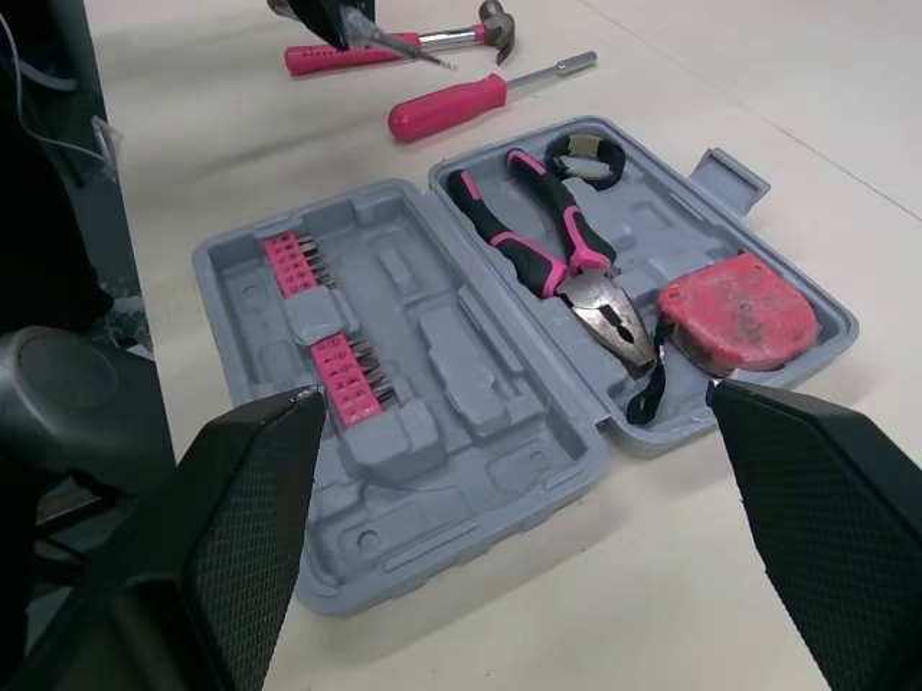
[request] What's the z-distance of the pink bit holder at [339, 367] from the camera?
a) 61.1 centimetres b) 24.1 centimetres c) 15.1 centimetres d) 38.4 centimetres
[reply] b
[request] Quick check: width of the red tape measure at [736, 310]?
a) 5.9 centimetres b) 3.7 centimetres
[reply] a
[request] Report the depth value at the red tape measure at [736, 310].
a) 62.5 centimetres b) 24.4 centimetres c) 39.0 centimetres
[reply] b
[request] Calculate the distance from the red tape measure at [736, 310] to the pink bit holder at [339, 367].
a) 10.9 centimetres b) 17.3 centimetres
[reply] b
